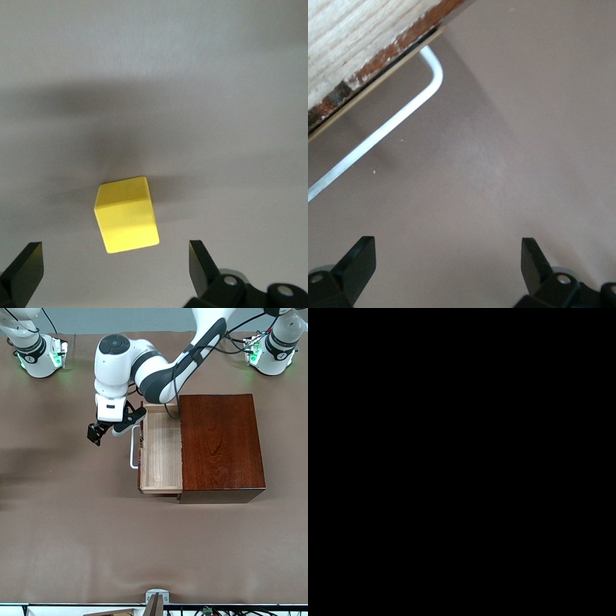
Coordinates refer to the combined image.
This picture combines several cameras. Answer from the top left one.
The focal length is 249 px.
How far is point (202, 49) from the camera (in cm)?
22.5
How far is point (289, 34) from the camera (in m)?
0.222
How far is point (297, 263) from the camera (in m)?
0.298
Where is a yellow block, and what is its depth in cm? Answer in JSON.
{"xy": [126, 215], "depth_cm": 21.7}
